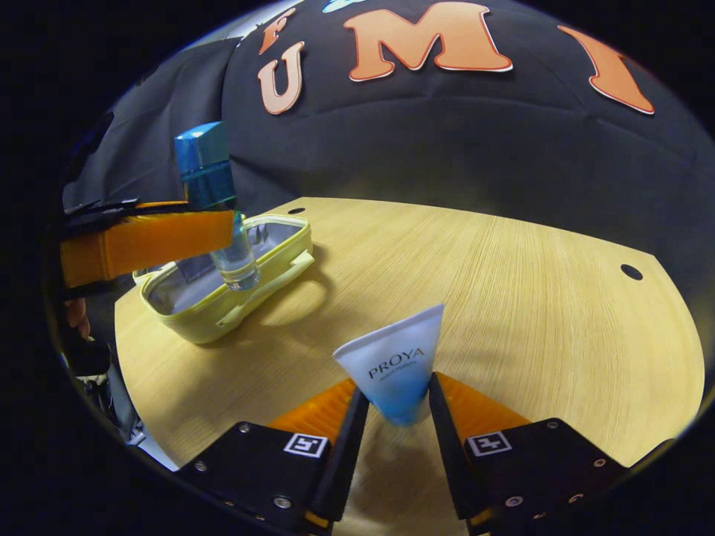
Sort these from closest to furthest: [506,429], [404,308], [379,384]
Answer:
1. [506,429]
2. [379,384]
3. [404,308]

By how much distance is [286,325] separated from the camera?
0.929 feet

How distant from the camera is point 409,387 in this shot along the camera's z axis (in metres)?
0.11

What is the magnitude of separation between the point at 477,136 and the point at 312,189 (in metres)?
0.52

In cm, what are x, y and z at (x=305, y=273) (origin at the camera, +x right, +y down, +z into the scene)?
(-8.3, 1.0, 37.8)

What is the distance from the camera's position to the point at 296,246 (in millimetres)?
328

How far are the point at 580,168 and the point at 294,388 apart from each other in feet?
1.91

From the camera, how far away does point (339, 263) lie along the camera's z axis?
0.39 m

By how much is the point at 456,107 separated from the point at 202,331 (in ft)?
1.87

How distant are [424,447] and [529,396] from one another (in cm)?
10.6

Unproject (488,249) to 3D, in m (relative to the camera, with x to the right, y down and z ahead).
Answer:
(0.214, -0.036, 0.352)

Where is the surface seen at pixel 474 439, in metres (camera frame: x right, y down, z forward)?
(0.038, 0.070, 0.057)

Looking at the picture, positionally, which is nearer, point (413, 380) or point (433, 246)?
point (413, 380)

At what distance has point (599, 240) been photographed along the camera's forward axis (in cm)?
31.0

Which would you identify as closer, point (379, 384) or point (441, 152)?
point (379, 384)

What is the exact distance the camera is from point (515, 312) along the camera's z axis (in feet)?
0.76

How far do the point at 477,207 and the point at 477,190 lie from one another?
0.05 m

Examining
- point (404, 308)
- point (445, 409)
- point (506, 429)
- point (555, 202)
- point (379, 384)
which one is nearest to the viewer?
point (506, 429)

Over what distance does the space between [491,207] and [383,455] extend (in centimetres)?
52.9

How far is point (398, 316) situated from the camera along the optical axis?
0.27 metres

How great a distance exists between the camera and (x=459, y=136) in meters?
0.38

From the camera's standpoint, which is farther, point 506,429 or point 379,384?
point 379,384

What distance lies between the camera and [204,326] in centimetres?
23.0
